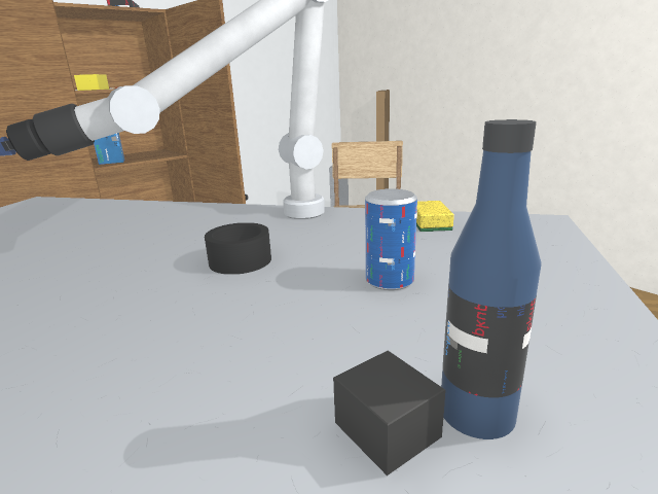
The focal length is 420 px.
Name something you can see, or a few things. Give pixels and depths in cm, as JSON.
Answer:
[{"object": "can", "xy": [390, 238], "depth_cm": 52.3}, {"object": "bottle", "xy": [492, 290], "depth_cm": 27.8}, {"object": "sponge", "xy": [434, 216], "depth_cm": 74.8}]

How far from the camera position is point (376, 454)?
0.984 ft

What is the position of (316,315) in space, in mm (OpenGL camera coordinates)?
(-15, -82, -503)

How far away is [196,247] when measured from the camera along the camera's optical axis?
0.730 metres

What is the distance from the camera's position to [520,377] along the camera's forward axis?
0.310 m

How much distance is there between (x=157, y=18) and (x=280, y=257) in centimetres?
164.0

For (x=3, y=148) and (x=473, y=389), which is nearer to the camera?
(x=473, y=389)

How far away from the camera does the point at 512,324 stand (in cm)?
28.6

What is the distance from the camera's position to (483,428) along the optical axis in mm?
319

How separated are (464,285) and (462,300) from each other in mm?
11

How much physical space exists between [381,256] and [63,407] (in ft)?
1.204

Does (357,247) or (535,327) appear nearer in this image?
(535,327)

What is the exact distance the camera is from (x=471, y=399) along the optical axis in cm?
31.4

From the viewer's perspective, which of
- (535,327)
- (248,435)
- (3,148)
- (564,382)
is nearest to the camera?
(248,435)

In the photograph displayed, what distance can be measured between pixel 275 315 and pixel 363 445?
22.4 centimetres

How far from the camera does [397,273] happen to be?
54.1 centimetres

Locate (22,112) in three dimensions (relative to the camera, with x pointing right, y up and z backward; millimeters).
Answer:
(-1053, 460, -1448)

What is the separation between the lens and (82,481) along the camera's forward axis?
0.302m
